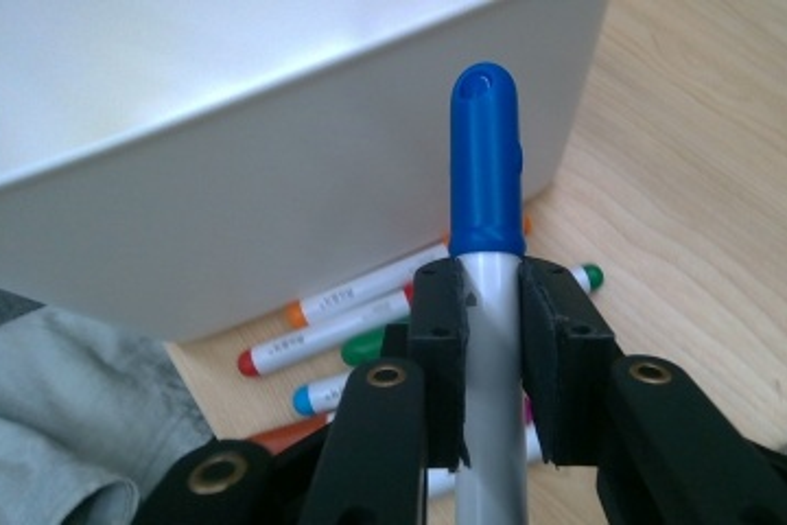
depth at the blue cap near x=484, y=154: 3.8 inches
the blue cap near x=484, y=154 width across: 0.6 inches
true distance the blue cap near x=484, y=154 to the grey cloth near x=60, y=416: 12.1 inches
